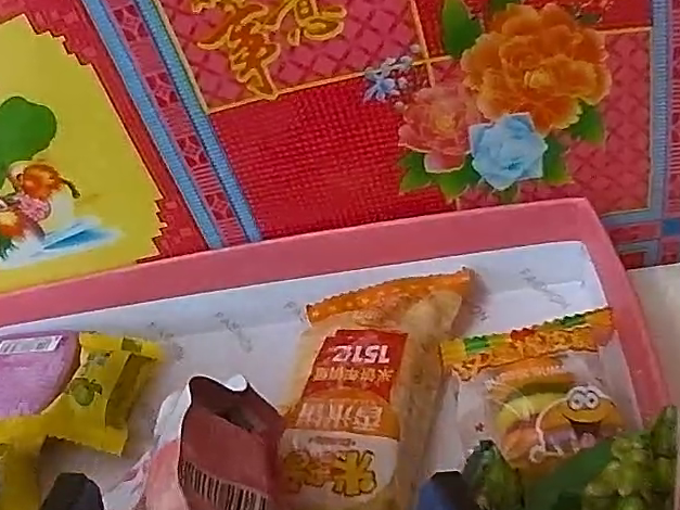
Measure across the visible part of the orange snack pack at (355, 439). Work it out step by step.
Actual size ≈ 3.6 cm
Endpoints: (286, 428), (424, 450)
Size in the image = √((424 − 286)² + (450 − 428)²) = 140 px
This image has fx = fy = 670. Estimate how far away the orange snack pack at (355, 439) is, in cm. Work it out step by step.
Distance = focal length × actual size / size in the image = 670 × 3.6 / 140 = 17.2 cm
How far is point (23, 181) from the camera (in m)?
0.212
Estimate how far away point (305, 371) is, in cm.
18.5
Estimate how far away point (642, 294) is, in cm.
19.0
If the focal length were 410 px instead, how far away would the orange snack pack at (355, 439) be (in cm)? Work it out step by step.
Distance = focal length × actual size / size in the image = 410 × 3.6 / 140 = 10.5 cm
